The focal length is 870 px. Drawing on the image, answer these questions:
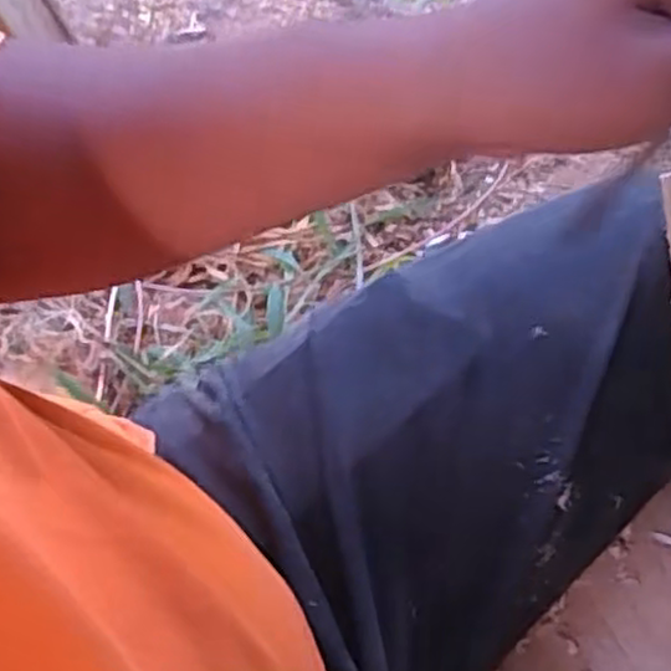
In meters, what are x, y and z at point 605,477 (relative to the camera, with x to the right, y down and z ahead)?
(0.140, 0.074, 0.433)

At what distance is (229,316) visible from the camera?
75.1cm

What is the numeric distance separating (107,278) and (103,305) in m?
0.41

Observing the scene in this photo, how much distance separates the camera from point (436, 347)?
43.6cm

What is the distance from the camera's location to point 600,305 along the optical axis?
422 mm

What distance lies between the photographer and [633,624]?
0.46 metres

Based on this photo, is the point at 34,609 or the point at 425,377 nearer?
the point at 34,609

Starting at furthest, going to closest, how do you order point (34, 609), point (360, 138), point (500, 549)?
point (500, 549) → point (360, 138) → point (34, 609)

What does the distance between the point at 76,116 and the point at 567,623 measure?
0.35 m

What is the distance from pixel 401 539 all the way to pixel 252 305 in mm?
410

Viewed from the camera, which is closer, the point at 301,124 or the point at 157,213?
the point at 301,124

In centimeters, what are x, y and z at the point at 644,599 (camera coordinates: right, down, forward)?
(17.3, 14.9, 46.4)

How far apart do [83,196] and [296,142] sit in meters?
0.08

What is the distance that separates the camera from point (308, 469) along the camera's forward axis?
42.1 centimetres

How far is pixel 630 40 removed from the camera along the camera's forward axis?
24.2cm

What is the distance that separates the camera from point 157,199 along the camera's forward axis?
12.91 inches

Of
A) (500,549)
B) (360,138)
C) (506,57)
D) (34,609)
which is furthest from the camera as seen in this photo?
(500,549)

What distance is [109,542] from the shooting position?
298 mm

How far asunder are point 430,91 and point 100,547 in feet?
0.60

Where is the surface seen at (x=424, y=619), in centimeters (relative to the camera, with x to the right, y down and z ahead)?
(4.2, 13.4, 40.3)

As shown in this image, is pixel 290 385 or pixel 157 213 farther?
pixel 290 385

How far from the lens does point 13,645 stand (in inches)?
9.09
